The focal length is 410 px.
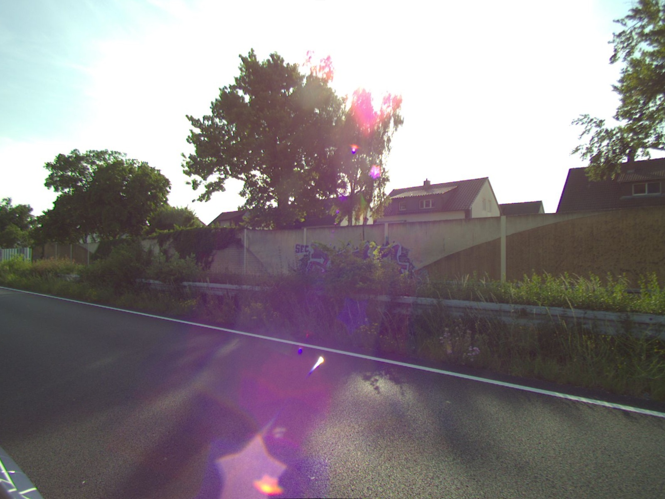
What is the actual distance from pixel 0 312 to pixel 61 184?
1890 inches

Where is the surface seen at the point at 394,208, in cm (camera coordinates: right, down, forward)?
(685, -438, 4627)

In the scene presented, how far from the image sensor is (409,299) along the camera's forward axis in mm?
7157

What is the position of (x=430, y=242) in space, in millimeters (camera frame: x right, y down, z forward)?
(4794, -346, 20469)

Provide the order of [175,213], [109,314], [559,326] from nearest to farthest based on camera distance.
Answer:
[559,326], [109,314], [175,213]

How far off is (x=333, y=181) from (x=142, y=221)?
93.7 ft

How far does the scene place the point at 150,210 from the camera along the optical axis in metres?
48.7

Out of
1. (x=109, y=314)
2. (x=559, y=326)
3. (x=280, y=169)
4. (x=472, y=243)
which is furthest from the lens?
(x=280, y=169)

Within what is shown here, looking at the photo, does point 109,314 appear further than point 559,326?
Yes

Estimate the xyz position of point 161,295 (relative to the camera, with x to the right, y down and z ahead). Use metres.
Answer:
(-5.11, 1.33, 12.26)

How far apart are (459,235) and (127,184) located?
4483cm

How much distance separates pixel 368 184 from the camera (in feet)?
98.5

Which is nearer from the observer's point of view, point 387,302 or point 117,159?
point 387,302

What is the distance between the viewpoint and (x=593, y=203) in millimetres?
34285

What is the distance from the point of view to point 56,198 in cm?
5474

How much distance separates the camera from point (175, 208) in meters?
46.1

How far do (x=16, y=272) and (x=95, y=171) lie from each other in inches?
1413

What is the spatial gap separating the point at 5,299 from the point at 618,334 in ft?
61.0

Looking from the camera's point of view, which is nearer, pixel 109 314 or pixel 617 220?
pixel 109 314

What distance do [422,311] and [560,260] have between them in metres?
12.5

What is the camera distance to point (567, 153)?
23.5m

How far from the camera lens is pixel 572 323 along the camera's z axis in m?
5.57

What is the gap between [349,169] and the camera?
29036mm
